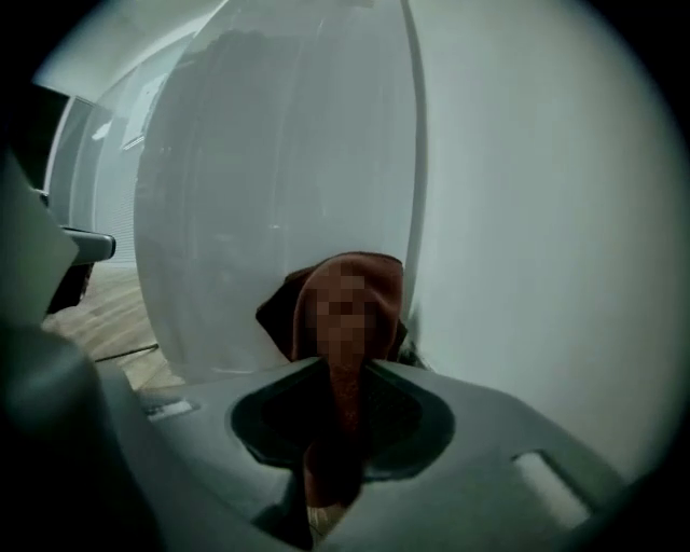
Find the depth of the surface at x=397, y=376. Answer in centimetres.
7.2 cm.
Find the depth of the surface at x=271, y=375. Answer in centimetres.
7.0 cm.
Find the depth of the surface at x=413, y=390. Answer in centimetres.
6.1 cm.
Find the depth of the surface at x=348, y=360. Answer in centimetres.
9.2 cm.
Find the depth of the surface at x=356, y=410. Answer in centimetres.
8.5 cm.
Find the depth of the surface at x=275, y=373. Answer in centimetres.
7.3 cm.
